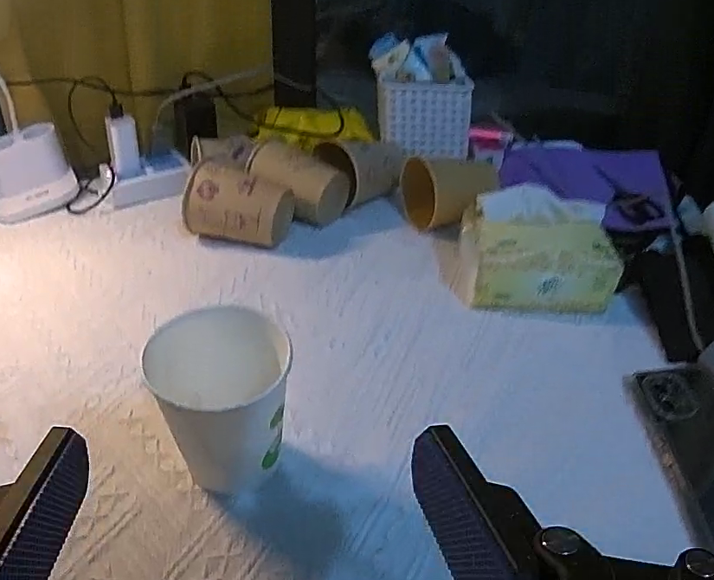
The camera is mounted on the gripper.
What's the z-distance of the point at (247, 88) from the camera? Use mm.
Its depth is about 571 millimetres.
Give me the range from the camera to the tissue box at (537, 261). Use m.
It's 0.380 metres away.
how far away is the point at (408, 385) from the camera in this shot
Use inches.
About 13.3 inches.
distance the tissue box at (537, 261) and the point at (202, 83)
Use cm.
I get 39.5 centimetres.
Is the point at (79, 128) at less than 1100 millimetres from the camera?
yes
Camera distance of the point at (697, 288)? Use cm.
Looks like 38.2 centimetres.
